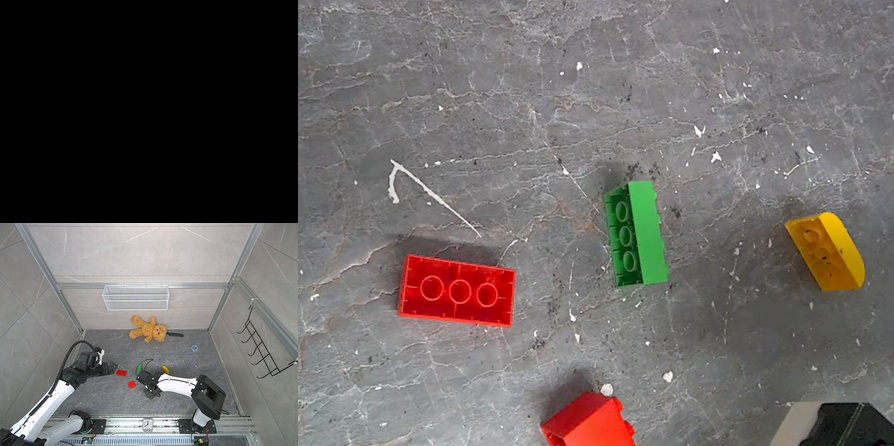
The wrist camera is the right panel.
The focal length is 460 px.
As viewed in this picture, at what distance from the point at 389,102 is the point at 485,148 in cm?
6.5

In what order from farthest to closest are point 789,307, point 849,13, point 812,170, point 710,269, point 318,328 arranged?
point 849,13 → point 812,170 → point 789,307 → point 710,269 → point 318,328

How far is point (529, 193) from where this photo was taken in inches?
12.06

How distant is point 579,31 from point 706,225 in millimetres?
169

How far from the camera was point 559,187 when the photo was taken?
31.9 centimetres

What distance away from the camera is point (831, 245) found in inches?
16.15

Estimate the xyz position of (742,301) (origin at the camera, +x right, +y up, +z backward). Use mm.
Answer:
(108, -58, -385)

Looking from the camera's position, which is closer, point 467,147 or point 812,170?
point 467,147

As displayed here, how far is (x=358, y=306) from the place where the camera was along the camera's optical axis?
23.9 centimetres

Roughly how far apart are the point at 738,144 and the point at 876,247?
0.574 ft

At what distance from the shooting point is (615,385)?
31.5 centimetres

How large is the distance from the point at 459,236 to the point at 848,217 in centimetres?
36.2

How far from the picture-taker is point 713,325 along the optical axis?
0.367 meters

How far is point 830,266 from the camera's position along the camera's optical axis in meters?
0.418

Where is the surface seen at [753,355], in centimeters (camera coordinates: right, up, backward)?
(11.6, -9.6, -38.1)

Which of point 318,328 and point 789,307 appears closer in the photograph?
point 318,328

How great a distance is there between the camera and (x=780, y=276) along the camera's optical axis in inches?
16.20

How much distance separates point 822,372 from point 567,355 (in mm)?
233

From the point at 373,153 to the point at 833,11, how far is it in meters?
0.470

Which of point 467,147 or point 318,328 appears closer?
point 318,328

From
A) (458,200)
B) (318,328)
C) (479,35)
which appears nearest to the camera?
(318,328)

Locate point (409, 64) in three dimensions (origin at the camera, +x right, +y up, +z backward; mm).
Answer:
(-118, 94, -279)

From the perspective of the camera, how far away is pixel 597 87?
351 millimetres
